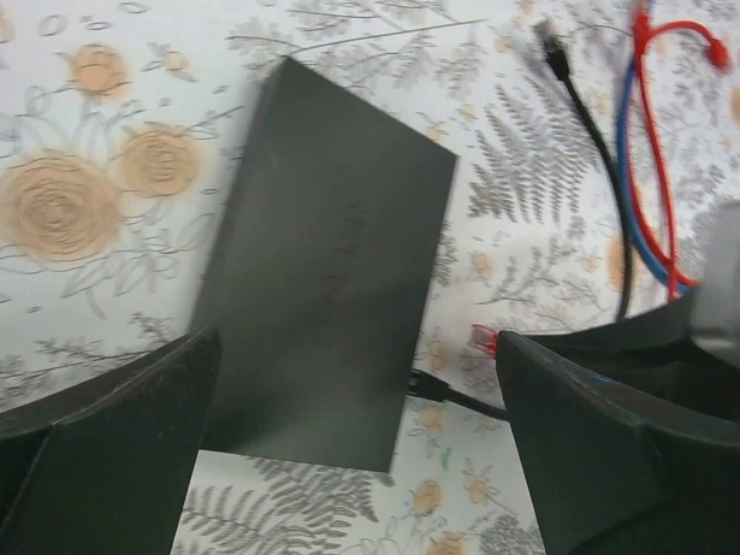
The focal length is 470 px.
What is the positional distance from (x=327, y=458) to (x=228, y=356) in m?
0.061

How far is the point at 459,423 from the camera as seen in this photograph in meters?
0.268

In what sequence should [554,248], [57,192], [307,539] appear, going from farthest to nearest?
[554,248] → [307,539] → [57,192]

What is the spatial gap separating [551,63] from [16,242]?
1.009ft

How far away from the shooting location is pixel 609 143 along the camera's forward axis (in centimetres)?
36.1

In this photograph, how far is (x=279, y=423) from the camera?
18.4cm

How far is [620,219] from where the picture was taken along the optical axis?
0.365 meters

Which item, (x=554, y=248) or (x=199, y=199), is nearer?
(x=199, y=199)

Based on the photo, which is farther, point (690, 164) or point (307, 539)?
point (690, 164)

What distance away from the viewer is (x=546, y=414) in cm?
11.0

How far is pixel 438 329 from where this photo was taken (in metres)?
0.263

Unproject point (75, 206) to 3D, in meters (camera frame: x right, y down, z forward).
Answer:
(-0.109, -0.026, 0.172)

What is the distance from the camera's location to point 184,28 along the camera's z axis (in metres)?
0.196

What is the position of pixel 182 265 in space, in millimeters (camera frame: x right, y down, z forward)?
(-77, -5, 191)

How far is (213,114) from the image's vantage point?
20.1 cm

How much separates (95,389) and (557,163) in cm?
31.4

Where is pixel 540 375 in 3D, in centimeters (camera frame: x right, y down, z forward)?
(4.1, 2.3, 11.3)

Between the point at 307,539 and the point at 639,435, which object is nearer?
the point at 639,435

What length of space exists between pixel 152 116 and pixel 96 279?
0.225ft

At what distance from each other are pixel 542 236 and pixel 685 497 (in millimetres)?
267

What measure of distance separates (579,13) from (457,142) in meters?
0.169

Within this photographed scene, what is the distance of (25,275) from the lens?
0.533ft

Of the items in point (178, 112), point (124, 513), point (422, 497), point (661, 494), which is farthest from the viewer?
point (422, 497)
